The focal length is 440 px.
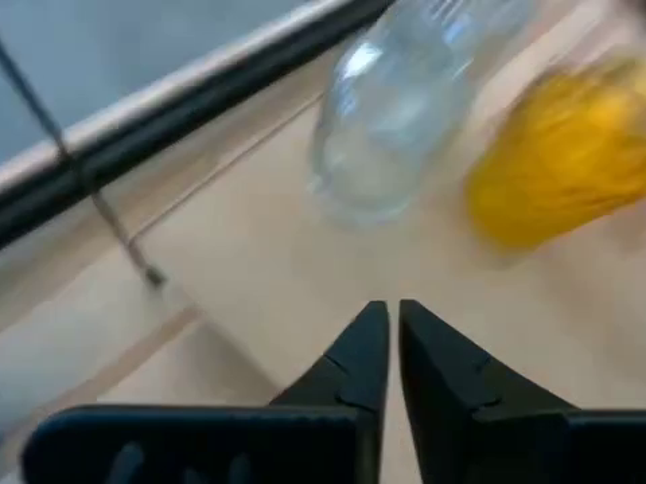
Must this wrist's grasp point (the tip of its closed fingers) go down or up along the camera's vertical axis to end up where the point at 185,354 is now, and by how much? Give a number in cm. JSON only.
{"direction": "down", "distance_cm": 4.0}

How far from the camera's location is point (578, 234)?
253mm

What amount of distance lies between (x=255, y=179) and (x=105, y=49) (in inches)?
54.00

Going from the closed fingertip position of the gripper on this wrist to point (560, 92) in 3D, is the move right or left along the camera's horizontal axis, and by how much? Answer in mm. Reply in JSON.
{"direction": "right", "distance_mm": 80}

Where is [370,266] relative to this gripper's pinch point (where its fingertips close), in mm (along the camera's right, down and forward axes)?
(6, -7, 115)

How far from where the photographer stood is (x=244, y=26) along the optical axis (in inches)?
57.74

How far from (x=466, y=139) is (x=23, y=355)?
0.883 ft

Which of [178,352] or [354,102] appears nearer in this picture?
[354,102]

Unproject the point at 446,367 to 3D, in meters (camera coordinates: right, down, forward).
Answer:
(0.020, 0.020, 0.068)

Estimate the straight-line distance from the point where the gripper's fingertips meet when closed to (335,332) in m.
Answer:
0.103

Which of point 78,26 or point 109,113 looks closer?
point 109,113

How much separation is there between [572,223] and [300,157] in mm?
142

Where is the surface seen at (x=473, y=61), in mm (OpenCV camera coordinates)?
(67, -81, 190)

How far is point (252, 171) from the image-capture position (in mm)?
233

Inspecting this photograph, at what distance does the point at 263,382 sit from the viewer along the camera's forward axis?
0.238 meters

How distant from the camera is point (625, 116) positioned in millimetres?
157

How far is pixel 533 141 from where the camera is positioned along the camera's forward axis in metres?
0.182

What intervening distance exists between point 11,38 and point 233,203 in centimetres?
146.3

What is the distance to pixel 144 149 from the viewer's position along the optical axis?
270 millimetres

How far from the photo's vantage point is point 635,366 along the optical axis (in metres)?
0.226

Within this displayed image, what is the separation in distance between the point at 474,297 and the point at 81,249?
8.50 inches

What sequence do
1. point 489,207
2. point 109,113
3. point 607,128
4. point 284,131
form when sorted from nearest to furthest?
point 607,128
point 489,207
point 284,131
point 109,113

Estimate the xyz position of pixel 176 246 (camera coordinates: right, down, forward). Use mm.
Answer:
(-69, 2, 212)

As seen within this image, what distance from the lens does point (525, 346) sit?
22.0cm

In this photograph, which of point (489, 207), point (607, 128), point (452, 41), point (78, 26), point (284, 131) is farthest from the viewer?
point (78, 26)

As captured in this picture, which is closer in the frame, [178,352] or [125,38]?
[178,352]

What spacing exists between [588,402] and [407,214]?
137mm
